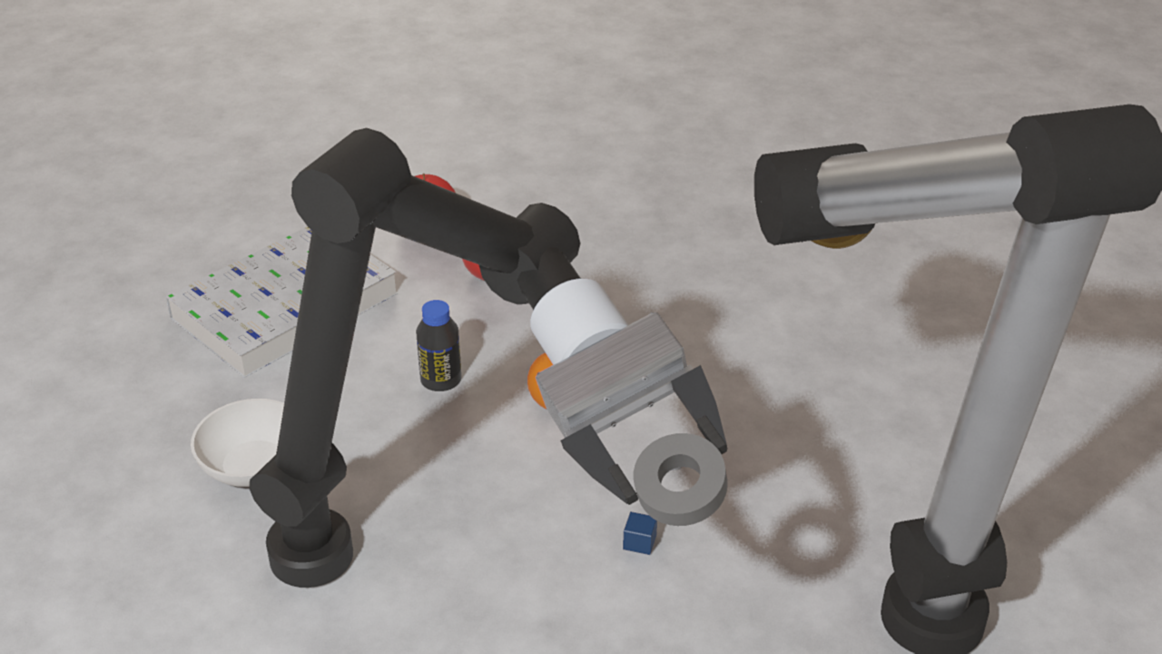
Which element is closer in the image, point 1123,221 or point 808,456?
point 808,456

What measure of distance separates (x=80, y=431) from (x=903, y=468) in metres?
0.88

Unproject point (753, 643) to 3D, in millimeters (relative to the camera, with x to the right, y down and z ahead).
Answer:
(159, 293, 1346)

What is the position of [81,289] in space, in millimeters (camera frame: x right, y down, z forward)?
(-608, -46, 1767)

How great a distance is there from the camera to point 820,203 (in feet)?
3.71

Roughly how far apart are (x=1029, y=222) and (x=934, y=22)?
4.638 ft

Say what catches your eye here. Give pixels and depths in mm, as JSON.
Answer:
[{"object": "bowl", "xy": [238, 440], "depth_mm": 1548}, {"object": "book", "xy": [260, 303], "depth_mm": 1691}]

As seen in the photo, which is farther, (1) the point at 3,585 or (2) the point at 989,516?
(1) the point at 3,585

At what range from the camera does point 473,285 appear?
5.820 feet

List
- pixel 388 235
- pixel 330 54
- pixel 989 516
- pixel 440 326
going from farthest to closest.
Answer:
1. pixel 330 54
2. pixel 388 235
3. pixel 440 326
4. pixel 989 516

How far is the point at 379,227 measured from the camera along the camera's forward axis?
1117 millimetres

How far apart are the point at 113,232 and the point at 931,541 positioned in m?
1.12

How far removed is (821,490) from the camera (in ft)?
4.93

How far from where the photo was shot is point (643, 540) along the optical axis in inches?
55.88

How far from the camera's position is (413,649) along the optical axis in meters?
1.34

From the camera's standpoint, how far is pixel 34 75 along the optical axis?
2.18 meters

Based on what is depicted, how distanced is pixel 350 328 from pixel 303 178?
0.549ft

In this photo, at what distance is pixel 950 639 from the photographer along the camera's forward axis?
1311 millimetres
